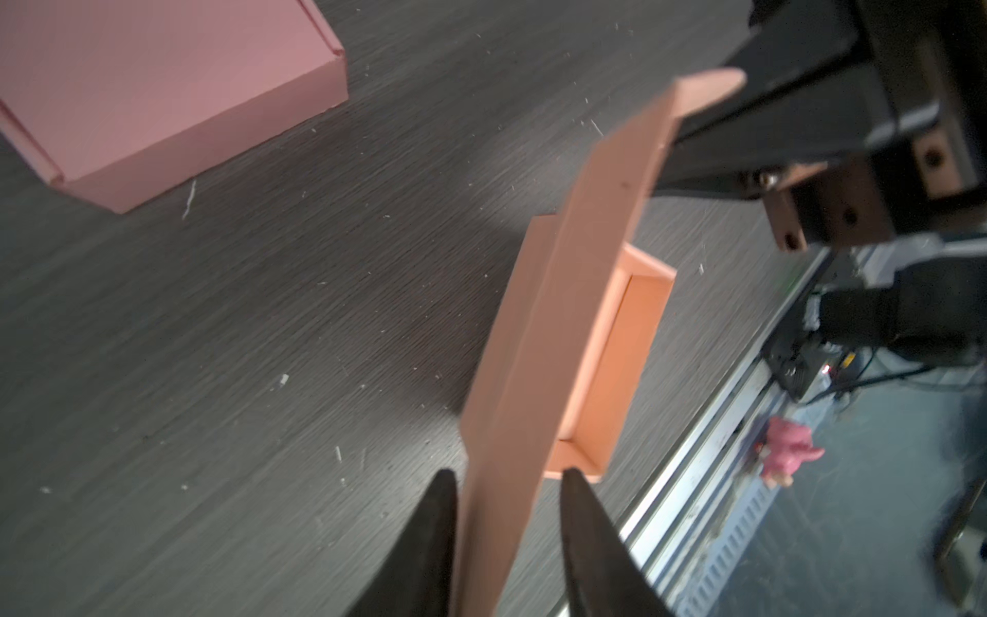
Q: Gripper-to-pink box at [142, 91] alignment offset, please. No need to be exact.
A: 180 mm left, 95 mm up
